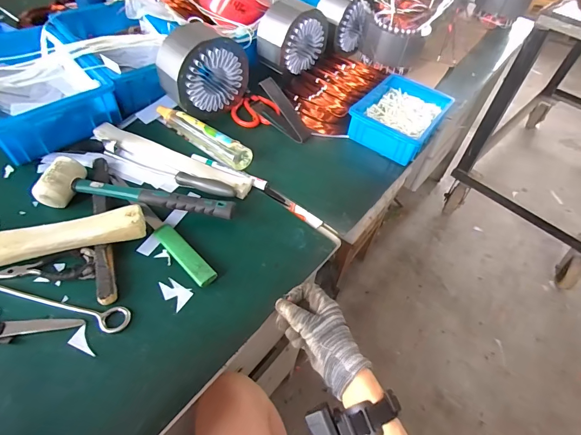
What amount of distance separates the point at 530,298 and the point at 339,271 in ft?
2.644

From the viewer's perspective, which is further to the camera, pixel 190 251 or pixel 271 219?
pixel 271 219

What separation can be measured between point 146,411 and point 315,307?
0.218 metres

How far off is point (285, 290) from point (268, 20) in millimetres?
552

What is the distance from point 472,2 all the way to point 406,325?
3.470ft

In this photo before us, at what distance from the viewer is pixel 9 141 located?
1.782 feet

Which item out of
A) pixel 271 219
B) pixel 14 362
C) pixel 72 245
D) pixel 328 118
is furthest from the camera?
pixel 328 118

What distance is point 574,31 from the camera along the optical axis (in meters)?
0.971

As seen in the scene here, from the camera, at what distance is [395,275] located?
4.360ft

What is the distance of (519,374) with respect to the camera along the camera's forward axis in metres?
1.118

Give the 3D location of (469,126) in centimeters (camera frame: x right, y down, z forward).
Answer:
(73.8, -37.5, 147.7)

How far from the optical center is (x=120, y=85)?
2.078 feet

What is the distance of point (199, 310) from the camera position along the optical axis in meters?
0.453

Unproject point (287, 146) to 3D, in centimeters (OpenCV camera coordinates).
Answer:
(-0.5, -13.1, 66.2)

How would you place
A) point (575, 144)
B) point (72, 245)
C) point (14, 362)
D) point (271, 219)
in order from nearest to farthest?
point (14, 362) → point (72, 245) → point (271, 219) → point (575, 144)

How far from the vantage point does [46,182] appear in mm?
503

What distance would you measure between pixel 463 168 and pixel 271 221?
113.6 centimetres

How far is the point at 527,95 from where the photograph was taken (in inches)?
93.81

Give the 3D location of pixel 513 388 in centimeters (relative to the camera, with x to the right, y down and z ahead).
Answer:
(68.1, 52.5, 109.8)

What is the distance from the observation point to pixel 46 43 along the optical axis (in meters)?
0.689

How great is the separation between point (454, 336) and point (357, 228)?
1.977 ft

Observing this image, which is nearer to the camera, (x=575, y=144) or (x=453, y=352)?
(x=453, y=352)

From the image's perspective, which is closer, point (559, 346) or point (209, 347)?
point (209, 347)
